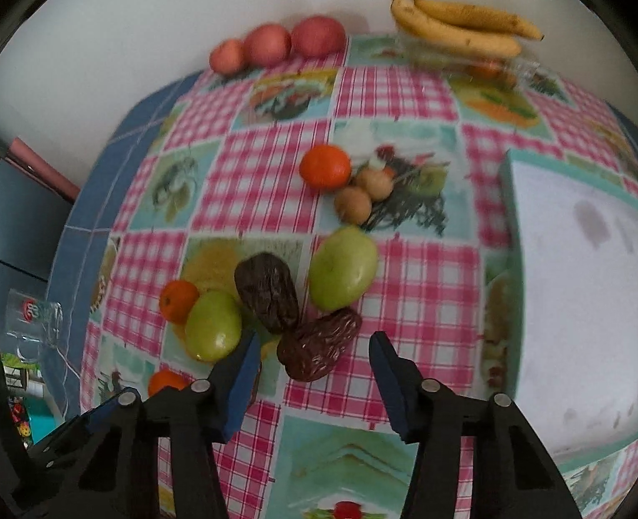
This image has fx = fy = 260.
**Question:** Please estimate how far the white tray at column 517, row 251 lies from pixel column 384, row 90.
**Answer:** about 20.5 centimetres

**Question:** How far into the scene is the white tray at column 517, row 251, counting from the camera?
**Answer:** about 12.5 centimetres

**Question:** Pick the nearer of pixel column 363, row 465 and pixel column 384, row 90.
**Answer:** pixel column 363, row 465

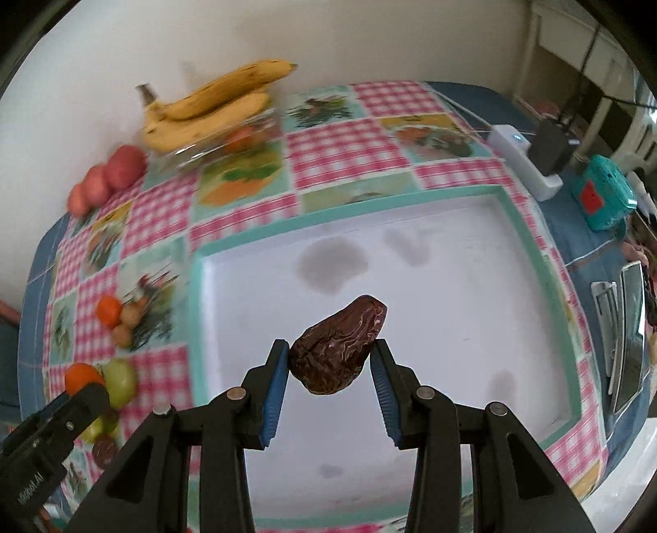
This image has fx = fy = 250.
**Question:** Please estimate how far the date at column 337, row 349 lies from the tray at column 479, row 287.
**Answer:** about 14.6 centimetres

**Question:** How far into the scene is the tray at column 479, row 287, counting from the camera?
**Answer:** about 18.2 centimetres

**Question:** Pick the nearer of the date at column 337, row 349 and pixel column 500, row 238.
**Answer:** the date at column 337, row 349

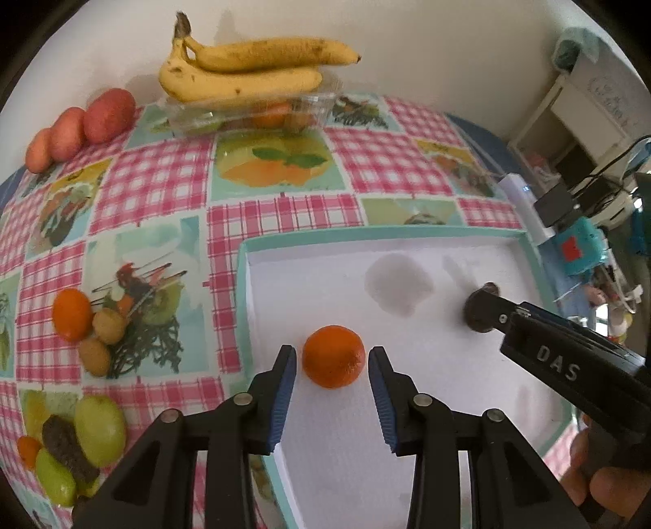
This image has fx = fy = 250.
**Question:** Please estimate how far the orange at column 334, row 356 lies from the dark brown wrinkled avocado at column 483, row 327.
**Answer:** about 12.3 centimetres

**Question:** How far into the scene is pixel column 178, row 169, counting from the camera?
**Answer:** about 17.9 centimetres

**Question:** Pick the nearer of pixel column 388, row 212 and the orange at column 334, row 356.
**Answer:** the orange at column 334, row 356

